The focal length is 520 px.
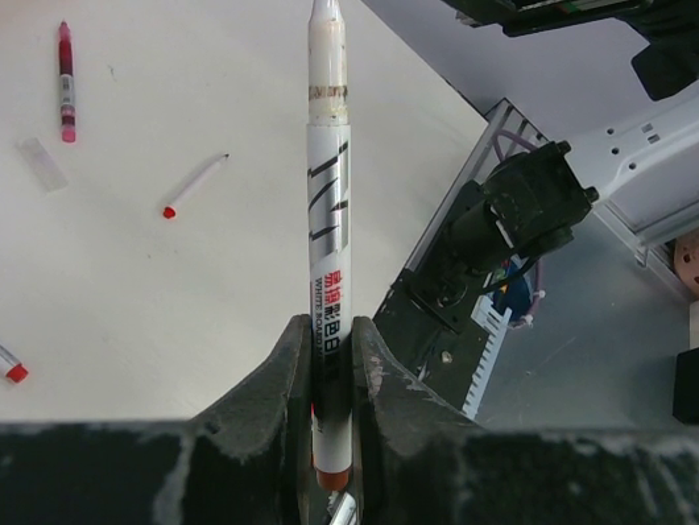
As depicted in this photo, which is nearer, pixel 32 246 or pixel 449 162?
pixel 32 246

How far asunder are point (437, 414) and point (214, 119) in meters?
0.431

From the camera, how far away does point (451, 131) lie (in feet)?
2.127

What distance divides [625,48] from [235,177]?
521 millimetres

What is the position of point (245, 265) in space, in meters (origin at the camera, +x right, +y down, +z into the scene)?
(-0.084, 0.003, 0.414)

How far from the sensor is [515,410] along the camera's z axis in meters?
0.496

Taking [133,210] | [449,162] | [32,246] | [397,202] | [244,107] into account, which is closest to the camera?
[32,246]

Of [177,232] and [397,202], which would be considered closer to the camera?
[177,232]

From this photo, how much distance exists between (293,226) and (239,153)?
8.2cm

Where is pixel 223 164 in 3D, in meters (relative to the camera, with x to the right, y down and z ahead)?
(-0.109, -0.085, 0.444)

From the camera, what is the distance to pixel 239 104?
0.483 meters

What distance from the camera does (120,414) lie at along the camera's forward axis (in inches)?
12.68

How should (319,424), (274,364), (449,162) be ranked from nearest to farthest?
(274,364), (319,424), (449,162)

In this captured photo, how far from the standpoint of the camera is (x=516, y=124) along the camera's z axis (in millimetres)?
732

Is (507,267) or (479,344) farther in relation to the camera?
(507,267)

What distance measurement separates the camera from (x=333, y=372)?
124 mm

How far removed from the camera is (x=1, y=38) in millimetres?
388

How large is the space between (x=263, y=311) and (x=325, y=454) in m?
0.282

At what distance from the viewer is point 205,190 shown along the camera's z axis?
0.423 meters

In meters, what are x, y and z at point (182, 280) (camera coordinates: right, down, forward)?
(-0.124, 0.013, 0.382)

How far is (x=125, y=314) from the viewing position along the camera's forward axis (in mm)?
350

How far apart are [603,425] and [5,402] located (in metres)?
0.545

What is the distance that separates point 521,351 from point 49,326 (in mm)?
430
